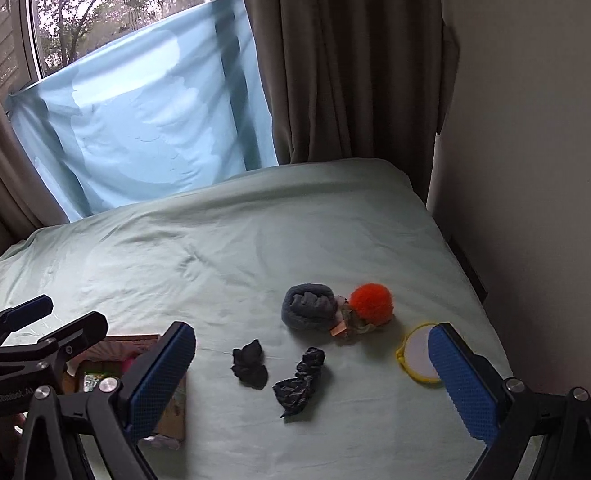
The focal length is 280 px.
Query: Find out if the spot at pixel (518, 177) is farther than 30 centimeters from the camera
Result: yes
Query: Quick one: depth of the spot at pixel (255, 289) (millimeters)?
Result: about 541 millimeters
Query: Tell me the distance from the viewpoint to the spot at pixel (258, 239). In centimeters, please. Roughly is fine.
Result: about 64 centimeters
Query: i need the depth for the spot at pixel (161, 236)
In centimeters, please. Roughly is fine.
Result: about 69 centimeters
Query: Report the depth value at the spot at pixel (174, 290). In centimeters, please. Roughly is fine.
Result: about 56 centimeters
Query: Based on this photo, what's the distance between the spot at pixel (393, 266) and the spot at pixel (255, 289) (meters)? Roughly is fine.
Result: about 0.28 meters
